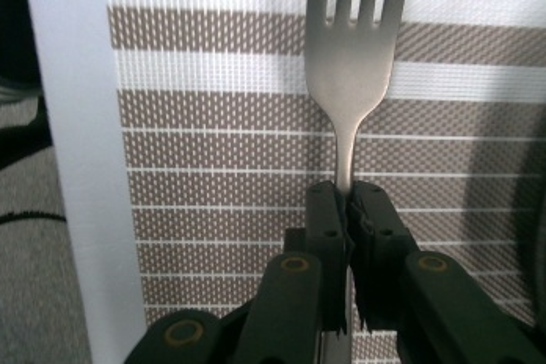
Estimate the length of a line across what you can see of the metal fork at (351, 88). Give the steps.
True span ≈ 4.5 cm
Opposite edges: (348, 192), (354, 21)
Span in the image = √((354 − 348)² + (192 − 21)²) = 171 px
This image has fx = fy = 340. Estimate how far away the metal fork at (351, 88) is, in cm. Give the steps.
Distance from the camera = focal length × true span ÷ span in the image = 340 × 4.5 ÷ 171 = 8.9 cm
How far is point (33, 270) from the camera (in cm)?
76.5
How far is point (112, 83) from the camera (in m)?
0.103
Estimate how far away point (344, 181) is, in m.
0.102
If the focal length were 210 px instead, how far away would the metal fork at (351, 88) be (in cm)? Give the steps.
Distance from the camera = focal length × true span ÷ span in the image = 210 × 4.5 ÷ 171 = 5.5 cm
